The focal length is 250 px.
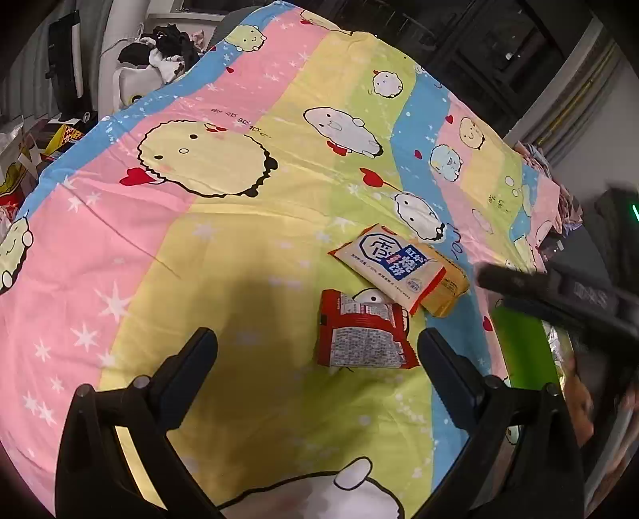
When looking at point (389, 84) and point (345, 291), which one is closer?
point (345, 291)

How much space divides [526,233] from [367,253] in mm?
763

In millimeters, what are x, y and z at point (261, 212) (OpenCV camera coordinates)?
(-52, -43, 210)

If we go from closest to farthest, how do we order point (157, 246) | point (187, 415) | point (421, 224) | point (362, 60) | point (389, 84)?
point (187, 415)
point (157, 246)
point (421, 224)
point (362, 60)
point (389, 84)

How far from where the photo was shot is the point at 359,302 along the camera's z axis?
0.192 m

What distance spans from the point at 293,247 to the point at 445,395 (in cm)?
16.3

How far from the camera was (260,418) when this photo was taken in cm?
11.8

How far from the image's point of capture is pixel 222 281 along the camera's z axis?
6.28 inches

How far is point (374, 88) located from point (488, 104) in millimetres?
1214

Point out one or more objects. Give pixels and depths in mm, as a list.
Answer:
- red packet (360, 337): 164 mm
- tan packet (447, 288): 213 mm
- striped cartoon cloth (240, 240): 184 mm
- packets (519, 347): 227 mm

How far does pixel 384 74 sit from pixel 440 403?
0.613 meters

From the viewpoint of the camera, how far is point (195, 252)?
0.157 meters

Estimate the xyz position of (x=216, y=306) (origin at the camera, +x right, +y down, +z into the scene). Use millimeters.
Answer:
(-68, 29, 148)

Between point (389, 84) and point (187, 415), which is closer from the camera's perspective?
point (187, 415)

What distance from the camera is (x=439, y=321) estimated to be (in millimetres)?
234

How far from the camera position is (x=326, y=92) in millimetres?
421

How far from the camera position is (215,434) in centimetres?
10.1

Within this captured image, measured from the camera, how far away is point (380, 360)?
16.1cm
